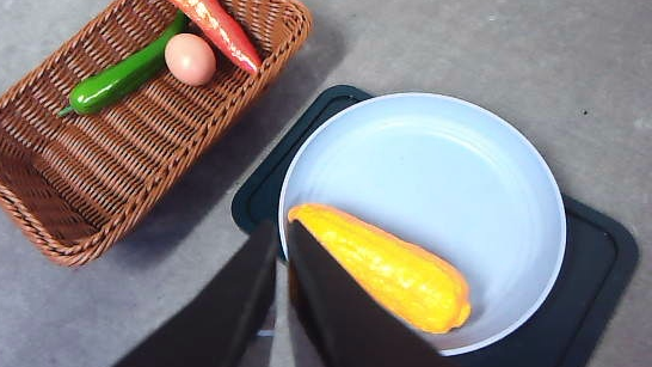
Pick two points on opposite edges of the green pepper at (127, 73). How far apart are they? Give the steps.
Real size ≈ 2.9 cm
Edges: (119, 62), (138, 87)
Size in pixels = √((138 − 119)² + (87 − 62)²) = 31 px
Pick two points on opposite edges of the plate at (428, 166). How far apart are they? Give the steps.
Real size ≈ 19.7 cm
Edges: (311, 134), (552, 286)
Size in pixels = √((552 − 311)² + (286 − 134)²) = 285 px
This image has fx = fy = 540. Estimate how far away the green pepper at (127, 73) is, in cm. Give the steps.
Distance = focal length × real size / size in pixels = 540 × 2.9 / 31 = 50.5 cm
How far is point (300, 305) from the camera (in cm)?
9.4
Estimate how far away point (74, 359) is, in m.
0.408
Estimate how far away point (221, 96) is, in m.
0.508
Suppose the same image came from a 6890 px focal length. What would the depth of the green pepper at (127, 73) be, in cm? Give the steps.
Distance = focal length × real size / size in pixels = 6890 × 2.9 / 31 = 644.5 cm
